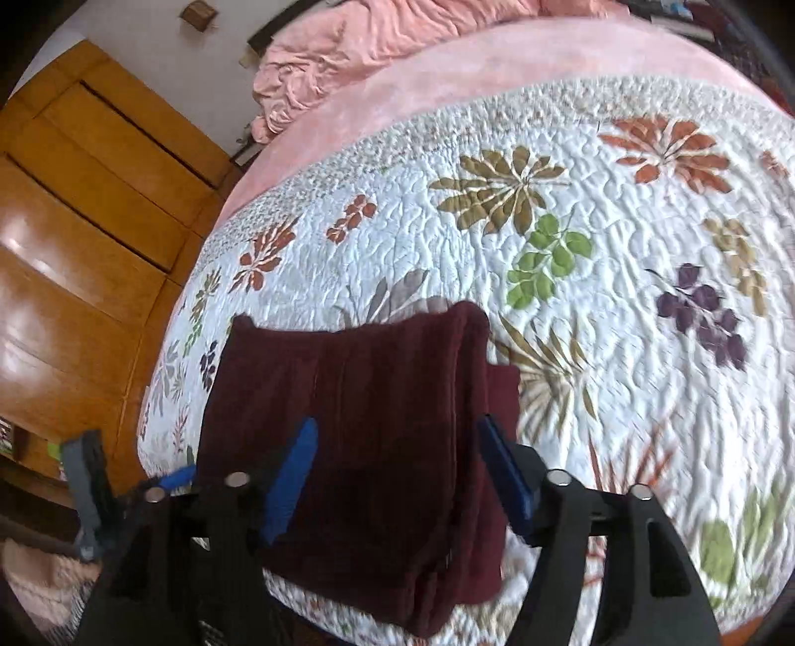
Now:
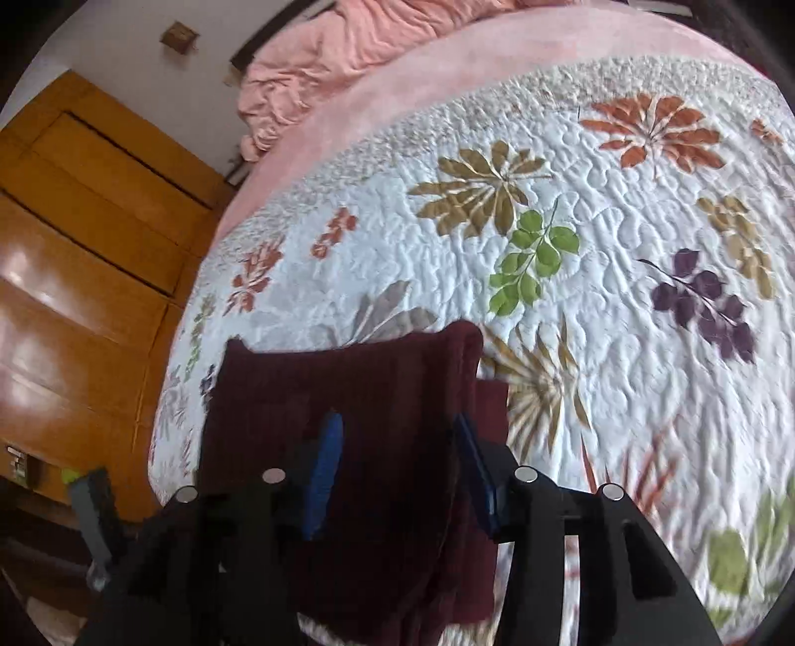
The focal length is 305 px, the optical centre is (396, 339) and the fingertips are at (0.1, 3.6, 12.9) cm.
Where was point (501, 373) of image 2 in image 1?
[515, 362]
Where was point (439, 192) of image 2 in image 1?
[460, 188]
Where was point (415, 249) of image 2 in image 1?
[435, 240]
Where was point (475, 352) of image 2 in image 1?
[482, 334]
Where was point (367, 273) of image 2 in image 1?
[385, 259]
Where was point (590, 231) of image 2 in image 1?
[602, 239]
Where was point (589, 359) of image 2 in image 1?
[597, 354]
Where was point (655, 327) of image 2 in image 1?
[657, 331]
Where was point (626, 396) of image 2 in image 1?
[629, 390]
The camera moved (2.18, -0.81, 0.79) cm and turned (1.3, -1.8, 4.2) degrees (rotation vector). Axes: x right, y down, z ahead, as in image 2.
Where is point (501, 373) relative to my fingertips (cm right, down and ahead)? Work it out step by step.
Same point in image 1: (515, 362)
Lens distortion: too large to triangulate
Estimated depth ≈ 19.0 cm
Right of the camera ≈ 6.8 cm
Down from the camera ≈ 2.2 cm
From the fingertips = (right, down, depth) - fingertips = (6.8, 2.2, 19.0) - (0.1, 3.6, 12.9) = (6.7, -1.4, 6.1) cm
Is that point where the fingertips would close? no
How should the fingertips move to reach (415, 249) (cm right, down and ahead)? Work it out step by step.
Same point in image 1: (435, 240)
Lens distortion: small
Without the rotation = (435, 240) rotated by (-1.3, 1.8, -4.2) degrees = (437, 244)
Parallax in x = 437 - 415 = 22 px
Pixels from centre = 437 - 396 = 41 px
Depth = (focal length · move right - pixels from centre · move ahead) / parallax = (305 · 2.18 - 41 · 0.79) / 22 = (664.9 - 32.39) / 22 = 632.51 / 22 = 28.8 cm
Right of the camera ≈ 1.8 cm
Down from the camera ≈ -8.8 cm
From the fingertips = (right, down, depth) - fingertips = (1.8, -8.8, 28.8) - (0.1, 3.6, 12.9) = (1.7, -12.4, 15.9) cm
Is that point where the fingertips would close? no
